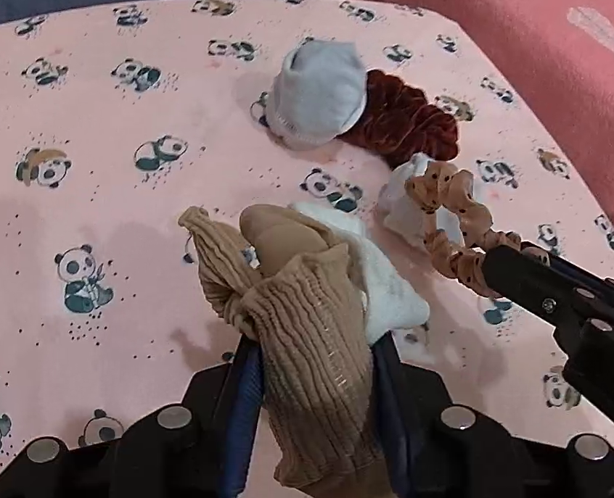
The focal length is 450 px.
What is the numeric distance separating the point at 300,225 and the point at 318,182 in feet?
0.488

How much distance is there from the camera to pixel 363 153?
0.282m

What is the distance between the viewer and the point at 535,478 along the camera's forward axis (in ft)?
0.214

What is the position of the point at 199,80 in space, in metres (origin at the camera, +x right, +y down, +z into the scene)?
(-0.072, -0.111, 0.276)

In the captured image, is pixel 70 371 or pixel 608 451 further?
pixel 70 371

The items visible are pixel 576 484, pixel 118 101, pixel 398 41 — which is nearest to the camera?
pixel 576 484

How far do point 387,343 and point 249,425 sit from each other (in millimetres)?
41

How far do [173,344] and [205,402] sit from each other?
0.372ft

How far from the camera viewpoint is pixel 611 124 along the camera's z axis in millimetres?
402

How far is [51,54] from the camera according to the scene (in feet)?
0.857

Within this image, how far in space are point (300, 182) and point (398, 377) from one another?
176 mm

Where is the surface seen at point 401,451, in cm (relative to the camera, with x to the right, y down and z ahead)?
(1.7, 3.8, 7.6)

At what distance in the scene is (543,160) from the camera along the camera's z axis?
334mm

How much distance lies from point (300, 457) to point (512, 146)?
31.2cm

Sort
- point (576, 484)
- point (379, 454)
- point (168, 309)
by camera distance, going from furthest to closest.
1. point (168, 309)
2. point (379, 454)
3. point (576, 484)

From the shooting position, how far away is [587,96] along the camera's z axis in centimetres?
40.6

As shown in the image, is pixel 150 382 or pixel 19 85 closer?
pixel 150 382

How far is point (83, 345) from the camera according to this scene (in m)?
0.182

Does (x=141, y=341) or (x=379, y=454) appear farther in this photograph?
(x=141, y=341)

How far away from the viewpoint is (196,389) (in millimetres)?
93

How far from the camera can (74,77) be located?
25.6 cm

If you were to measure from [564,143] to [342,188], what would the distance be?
353mm

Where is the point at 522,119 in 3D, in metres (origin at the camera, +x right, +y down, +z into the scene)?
(0.194, -0.114, 0.357)
